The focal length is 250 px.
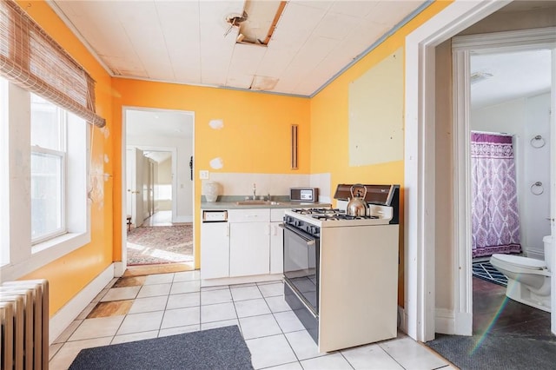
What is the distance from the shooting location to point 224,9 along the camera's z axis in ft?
5.86

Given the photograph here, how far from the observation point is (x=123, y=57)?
2.50 m

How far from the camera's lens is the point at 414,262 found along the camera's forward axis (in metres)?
1.77

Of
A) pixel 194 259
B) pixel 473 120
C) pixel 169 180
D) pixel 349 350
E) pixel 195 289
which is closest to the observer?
pixel 349 350

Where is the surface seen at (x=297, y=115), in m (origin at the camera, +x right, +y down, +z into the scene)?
(0.28, -1.00, 3.57)

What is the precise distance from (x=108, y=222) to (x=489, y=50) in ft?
12.8

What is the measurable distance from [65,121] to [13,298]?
168 cm

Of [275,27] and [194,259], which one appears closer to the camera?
[275,27]

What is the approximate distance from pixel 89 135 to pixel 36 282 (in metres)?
1.53

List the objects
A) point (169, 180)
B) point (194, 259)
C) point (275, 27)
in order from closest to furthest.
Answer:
1. point (275, 27)
2. point (194, 259)
3. point (169, 180)

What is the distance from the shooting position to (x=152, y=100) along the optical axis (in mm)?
3053

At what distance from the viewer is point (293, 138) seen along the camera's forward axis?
11.6 feet

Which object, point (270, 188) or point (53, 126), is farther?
point (270, 188)

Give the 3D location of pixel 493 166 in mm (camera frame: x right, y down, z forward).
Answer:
(3245, -282, 3725)

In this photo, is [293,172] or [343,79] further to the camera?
[293,172]

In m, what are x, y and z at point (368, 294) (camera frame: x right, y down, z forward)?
(0.63, 0.76, 1.71)

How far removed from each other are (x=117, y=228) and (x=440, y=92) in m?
3.57

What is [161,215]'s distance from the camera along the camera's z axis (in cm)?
870

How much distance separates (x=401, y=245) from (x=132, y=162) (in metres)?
6.28

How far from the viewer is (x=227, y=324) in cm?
197

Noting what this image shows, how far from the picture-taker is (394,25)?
1.97 m

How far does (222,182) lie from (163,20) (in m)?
1.85

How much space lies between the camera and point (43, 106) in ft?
6.18
